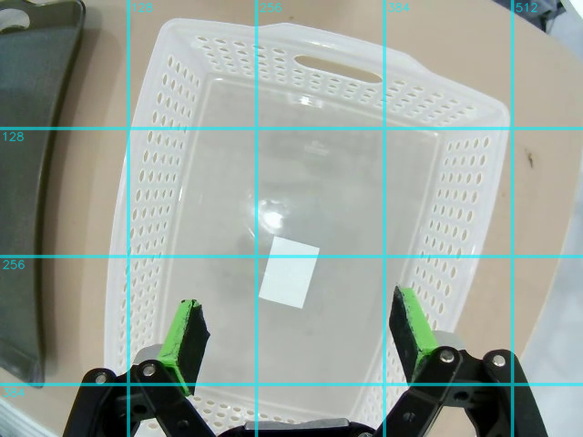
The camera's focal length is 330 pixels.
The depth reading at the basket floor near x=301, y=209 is 0.248 meters.
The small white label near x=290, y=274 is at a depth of 0.255 meters.
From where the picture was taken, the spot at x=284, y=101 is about 0.237 meters away.
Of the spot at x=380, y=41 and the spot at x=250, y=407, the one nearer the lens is the spot at x=380, y=41.
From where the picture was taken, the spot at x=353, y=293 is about 0.257 meters away.
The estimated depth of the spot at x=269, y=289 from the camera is 0.256 meters.
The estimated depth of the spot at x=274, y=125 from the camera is 0.239 meters.
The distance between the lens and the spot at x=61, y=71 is 0.228 meters.
